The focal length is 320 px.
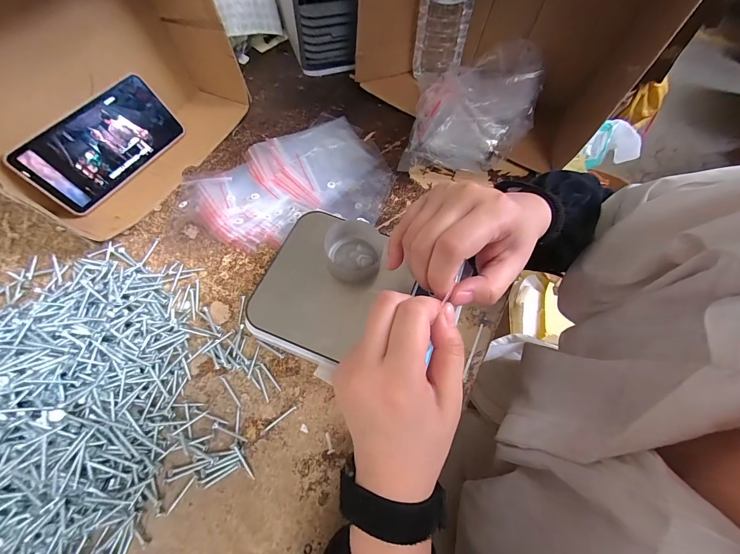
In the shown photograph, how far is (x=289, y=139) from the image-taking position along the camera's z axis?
16.54 inches

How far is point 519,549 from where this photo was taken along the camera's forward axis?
0.22 m

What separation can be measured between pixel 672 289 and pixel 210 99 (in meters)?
0.57

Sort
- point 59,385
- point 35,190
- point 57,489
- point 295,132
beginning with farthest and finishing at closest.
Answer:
1. point 295,132
2. point 35,190
3. point 59,385
4. point 57,489

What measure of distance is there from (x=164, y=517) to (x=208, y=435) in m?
0.06

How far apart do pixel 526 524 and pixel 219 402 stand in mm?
268

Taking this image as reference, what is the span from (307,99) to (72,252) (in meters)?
0.36

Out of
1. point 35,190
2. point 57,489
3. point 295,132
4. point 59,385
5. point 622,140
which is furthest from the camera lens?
point 622,140

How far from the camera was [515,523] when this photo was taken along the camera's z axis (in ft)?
0.79

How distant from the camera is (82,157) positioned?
1.139 feet

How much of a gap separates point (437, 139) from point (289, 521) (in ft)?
1.46

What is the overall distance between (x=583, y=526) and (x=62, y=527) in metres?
0.36

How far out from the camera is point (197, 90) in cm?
45.2

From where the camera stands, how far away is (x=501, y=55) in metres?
0.44

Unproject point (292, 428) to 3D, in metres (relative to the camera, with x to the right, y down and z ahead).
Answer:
(-0.069, 0.135, 0.282)

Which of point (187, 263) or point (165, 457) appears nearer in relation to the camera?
point (165, 457)

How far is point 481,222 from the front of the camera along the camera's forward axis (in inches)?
7.00

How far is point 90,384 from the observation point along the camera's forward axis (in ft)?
0.87

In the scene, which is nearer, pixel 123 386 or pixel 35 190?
pixel 123 386

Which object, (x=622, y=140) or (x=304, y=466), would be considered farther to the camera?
(x=622, y=140)

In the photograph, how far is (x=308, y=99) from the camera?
1.558 feet

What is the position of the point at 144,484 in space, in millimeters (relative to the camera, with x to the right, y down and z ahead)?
(-179, 165, 250)

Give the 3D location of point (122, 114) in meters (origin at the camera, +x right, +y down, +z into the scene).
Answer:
(-0.287, -0.189, 0.366)
